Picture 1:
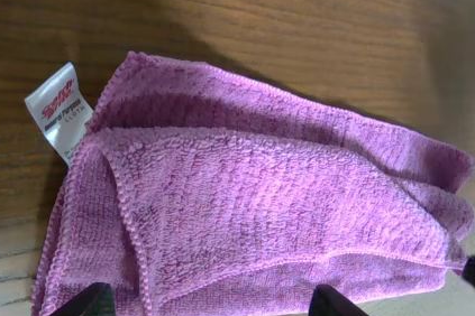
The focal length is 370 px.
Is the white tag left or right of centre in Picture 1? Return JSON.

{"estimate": "left"}

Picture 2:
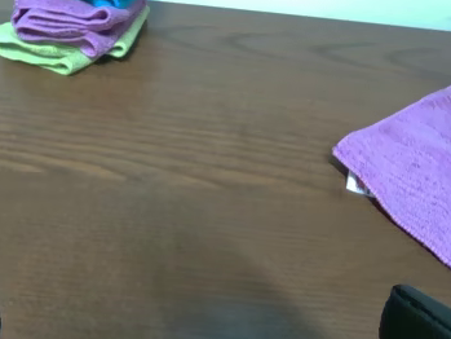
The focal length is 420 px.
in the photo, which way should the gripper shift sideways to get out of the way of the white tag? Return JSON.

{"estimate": "left"}

